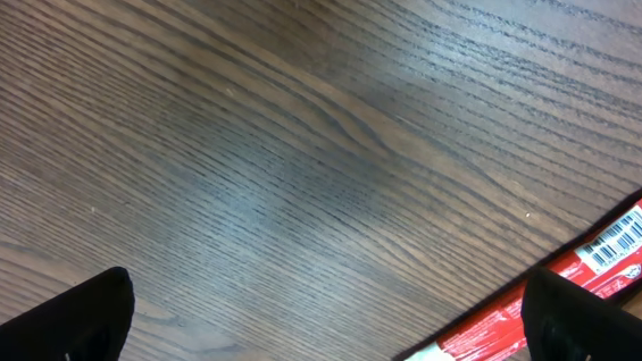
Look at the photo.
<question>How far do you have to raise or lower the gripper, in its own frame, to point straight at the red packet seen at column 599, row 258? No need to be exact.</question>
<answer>You'd move 4 cm down.</answer>
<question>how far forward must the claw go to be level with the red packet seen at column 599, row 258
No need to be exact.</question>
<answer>I'd say 6 cm.</answer>
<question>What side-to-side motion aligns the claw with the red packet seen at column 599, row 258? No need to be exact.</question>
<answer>Looks like 13 cm to the right.</answer>
